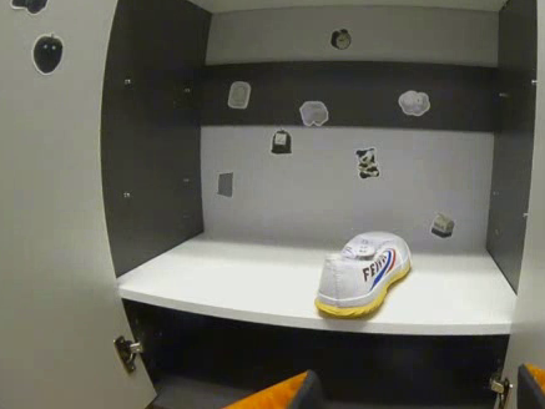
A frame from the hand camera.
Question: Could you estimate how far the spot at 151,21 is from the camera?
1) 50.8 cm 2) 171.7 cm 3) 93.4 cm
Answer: 1

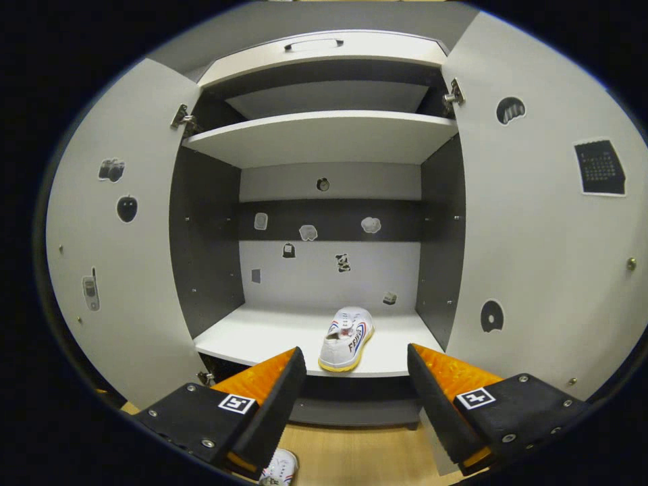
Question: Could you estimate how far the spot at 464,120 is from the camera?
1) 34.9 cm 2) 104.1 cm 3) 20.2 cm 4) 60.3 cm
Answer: 3

